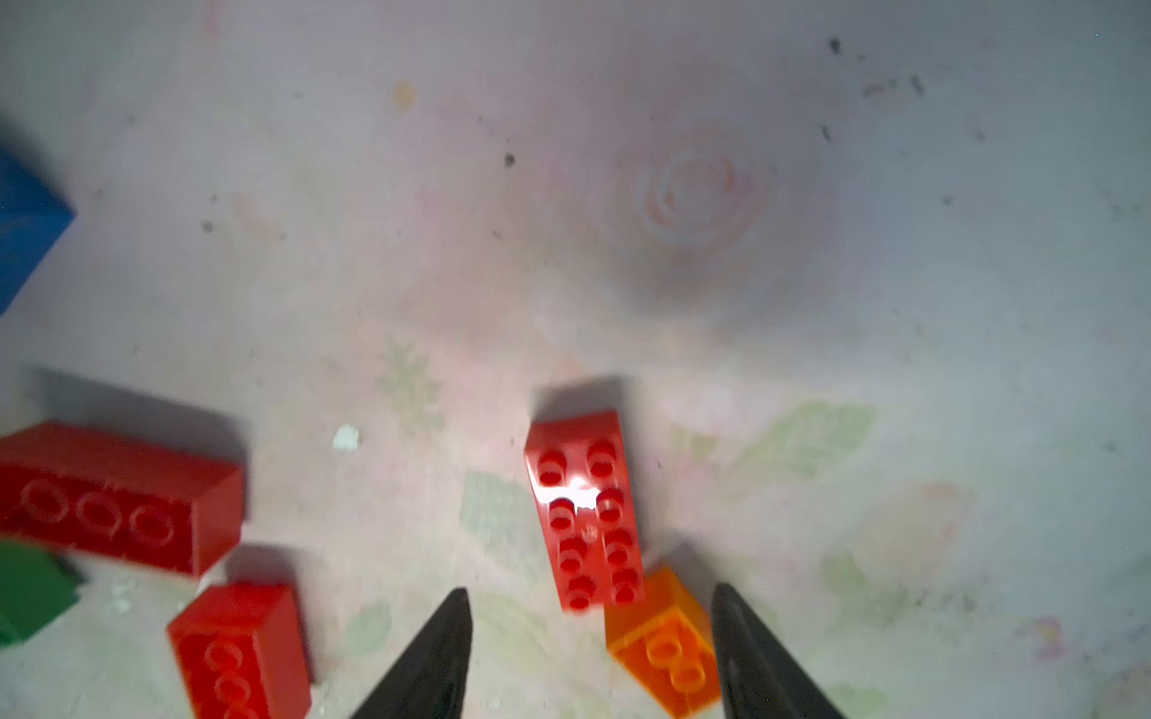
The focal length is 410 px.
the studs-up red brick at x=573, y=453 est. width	3 cm
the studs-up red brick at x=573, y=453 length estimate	6 cm
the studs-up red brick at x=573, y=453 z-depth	13 cm
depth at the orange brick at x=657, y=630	15 cm
